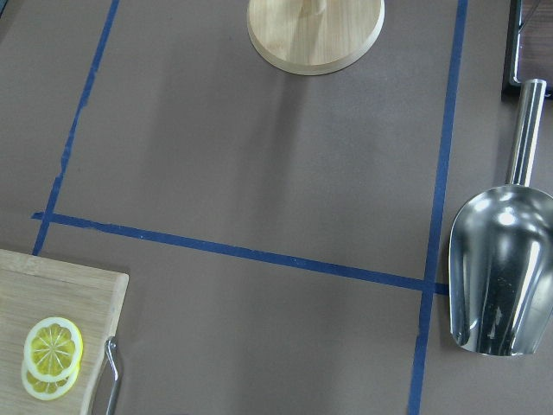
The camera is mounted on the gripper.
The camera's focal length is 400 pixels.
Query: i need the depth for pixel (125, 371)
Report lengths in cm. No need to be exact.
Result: 39 centimetres
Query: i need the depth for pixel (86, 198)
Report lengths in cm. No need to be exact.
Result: 43 centimetres
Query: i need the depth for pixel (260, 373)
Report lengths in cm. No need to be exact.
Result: 37 centimetres
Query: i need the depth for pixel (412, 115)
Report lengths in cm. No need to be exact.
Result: 41 centimetres
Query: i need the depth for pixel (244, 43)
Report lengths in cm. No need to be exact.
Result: 45 centimetres
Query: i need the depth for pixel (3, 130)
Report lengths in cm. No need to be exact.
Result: 47 centimetres
